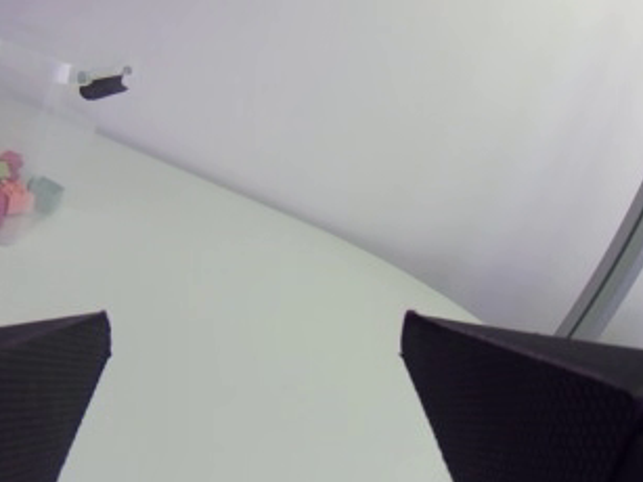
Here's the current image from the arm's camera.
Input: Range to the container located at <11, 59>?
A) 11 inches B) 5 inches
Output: A
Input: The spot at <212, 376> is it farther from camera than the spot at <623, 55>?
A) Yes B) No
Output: B
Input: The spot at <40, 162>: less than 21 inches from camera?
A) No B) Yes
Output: B
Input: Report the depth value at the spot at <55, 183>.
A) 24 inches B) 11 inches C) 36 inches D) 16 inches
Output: D
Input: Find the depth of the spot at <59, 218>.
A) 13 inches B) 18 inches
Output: B
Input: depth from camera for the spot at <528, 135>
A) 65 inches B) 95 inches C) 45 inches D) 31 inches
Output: D
